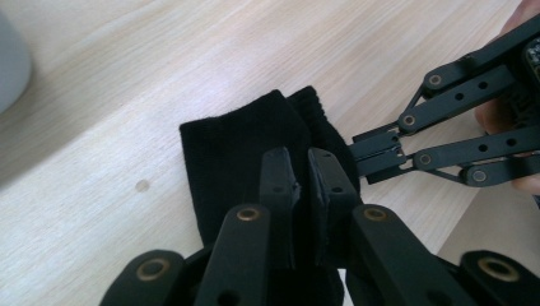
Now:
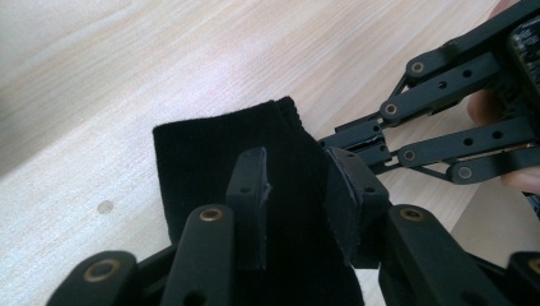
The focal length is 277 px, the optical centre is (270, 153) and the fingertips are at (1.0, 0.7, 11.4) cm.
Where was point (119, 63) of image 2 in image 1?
[153, 51]
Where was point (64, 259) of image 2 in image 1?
[107, 232]
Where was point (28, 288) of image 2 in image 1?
[76, 257]
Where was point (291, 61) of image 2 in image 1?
[313, 53]
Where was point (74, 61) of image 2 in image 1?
[113, 48]
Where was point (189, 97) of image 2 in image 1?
[218, 85]
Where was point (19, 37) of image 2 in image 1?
[63, 25]
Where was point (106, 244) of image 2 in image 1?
[144, 219]
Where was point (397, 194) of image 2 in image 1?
[413, 195]
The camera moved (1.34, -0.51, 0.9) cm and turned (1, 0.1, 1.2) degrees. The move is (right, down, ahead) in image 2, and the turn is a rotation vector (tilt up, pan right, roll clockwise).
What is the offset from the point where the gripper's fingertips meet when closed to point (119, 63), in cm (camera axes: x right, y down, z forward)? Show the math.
In image 1: (153, 51)
Lens distortion: small
With the camera's turn undone = (153, 51) rotated by (-1, -0.1, -1.2) degrees = (151, 59)
Parallax in x = 151 - 119 = 32 px
Pixels from centre = 151 - 270 = -119 px
Depth = (focal length * move right - pixels from centre * move ahead) / parallax = (277 * 1.34 - (-119) * 0.9) / 32 = (371.18 - (-107.1)) / 32 = 478.28 / 32 = 14.9 cm
Right of the camera = (x - centre x) * depth / focal length = (119 - 270) * 14.9 / 277 = -8.1 cm
Down from the camera = (y - centre y) * depth / focal length = (63 - 153) * 14.9 / 277 = -4.8 cm
From the fingertips = (right, down, depth) - fingertips = (-8.1, -4.8, 14.9) - (1.0, 0.7, 11.4) = (-9.1, -5.5, 3.5) cm
If I closed now, would that point be between the fingertips? no
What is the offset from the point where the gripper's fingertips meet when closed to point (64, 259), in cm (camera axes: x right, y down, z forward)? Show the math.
In image 1: (107, 232)
Lens distortion: small
With the camera's turn undone = (107, 232) rotated by (-1, -0.1, -1.2) degrees = (107, 241)
Parallax in x = 107 - 64 = 43 px
Pixels from centre = 107 - 270 = -163 px
Depth = (focal length * move right - pixels from centre * move ahead) / parallax = (277 * 1.34 - (-163) * 0.9) / 43 = (371.18 - (-146.7)) / 43 = 517.88 / 43 = 12.0 cm
Right of the camera = (x - centre x) * depth / focal length = (64 - 270) * 12.0 / 277 = -8.9 cm
Down from the camera = (y - centre y) * depth / focal length = (259 - 153) * 12.0 / 277 = 4.6 cm
From the fingertips = (right, down, depth) - fingertips = (-8.9, 4.6, 12.0) - (1.0, 0.7, 11.4) = (-9.9, 3.9, 0.6) cm
If I closed now, would that point be between the fingertips? no
